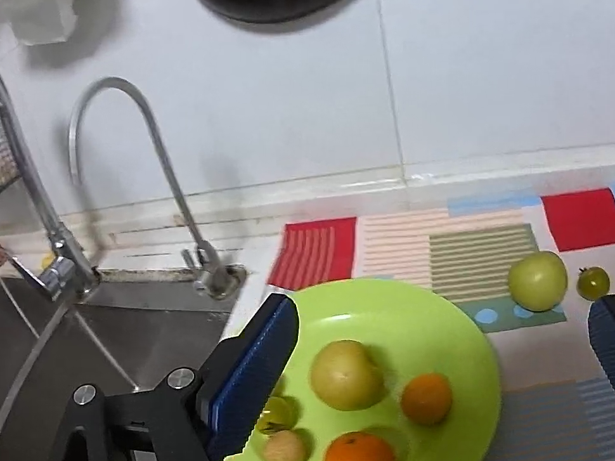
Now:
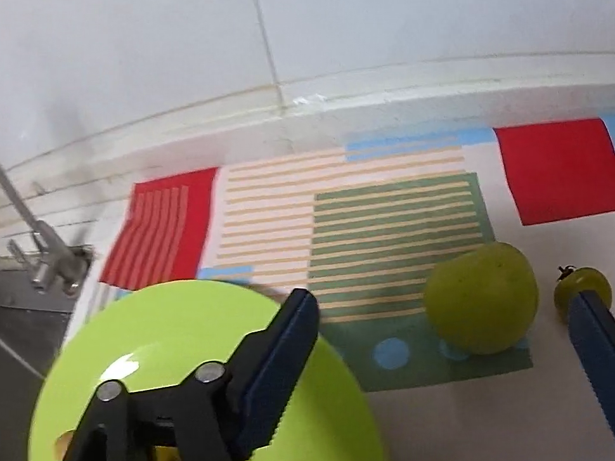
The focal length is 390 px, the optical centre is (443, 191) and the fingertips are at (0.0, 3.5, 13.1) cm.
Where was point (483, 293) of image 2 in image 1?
[540, 278]
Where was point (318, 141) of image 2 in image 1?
[429, 203]
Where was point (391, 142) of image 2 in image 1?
[477, 205]
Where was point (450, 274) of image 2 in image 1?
[522, 265]
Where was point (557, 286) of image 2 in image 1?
[578, 278]
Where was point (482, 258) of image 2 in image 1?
[537, 257]
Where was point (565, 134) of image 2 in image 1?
[585, 198]
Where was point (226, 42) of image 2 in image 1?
[370, 134]
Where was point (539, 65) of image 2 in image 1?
[568, 155]
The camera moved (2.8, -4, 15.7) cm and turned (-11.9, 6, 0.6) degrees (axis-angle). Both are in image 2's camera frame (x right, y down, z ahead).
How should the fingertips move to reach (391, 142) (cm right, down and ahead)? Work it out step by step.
Same point in image 1: (477, 205)
Lens distortion: small
Corrected for the turn = (477, 205) rotated by (11.9, -6, -0.6) degrees = (436, 123)
Disparity in x = 436 - 391 = 45 px
Pixels from centre = 436 - 443 = -7 px
Depth = (focal length · move right - pixels from centre · move ahead) / disparity = (390 · 2.8 - (-7) · 15.7) / 45 = (1092 - (-109.9)) / 45 = 1201.9 / 45 = 26.7 cm
Right of the camera = (x - centre x) · depth / focal length = (391 - 443) · 26.7 / 390 = -3.6 cm
Down from the camera = (y - centre y) · depth / focal length = (142 - 191) · 26.7 / 390 = -3.4 cm
Offset = (right, down, depth) - fingertips = (-3.6, -3.4, 26.7) - (0.0, 3.5, 13.1) = (-3.6, -6.9, 13.6) cm
Between the fingers? no
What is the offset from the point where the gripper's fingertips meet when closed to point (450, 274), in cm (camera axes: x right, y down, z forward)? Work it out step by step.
Same point in image 1: (522, 265)
Lens distortion: small
Corrected for the turn = (522, 265) rotated by (11.9, -6, -0.6) degrees = (479, 182)
Disparity in y = 182 - 274 = -92 px
Pixels from centre = 182 - 191 = -9 px
Depth = (focal length · move down - pixels from centre · move ahead) / disparity = (390 · (-4) - (-9) · 15.7) / (-92) = (-1560 - (-141.3)) / (-92) = -1418.7 / (-92) = 15.4 cm
Right of the camera = (x - centre x) · depth / focal length = (450 - 443) · 15.4 / 390 = 0.3 cm
Down from the camera = (y - centre y) · depth / focal length = (274 - 191) · 15.4 / 390 = 3.3 cm
Offset = (right, down, depth) - fingertips = (0.3, 3.3, 15.4) - (0.0, 3.5, 13.1) = (0.3, -0.2, 2.3) cm
Between the fingers? no
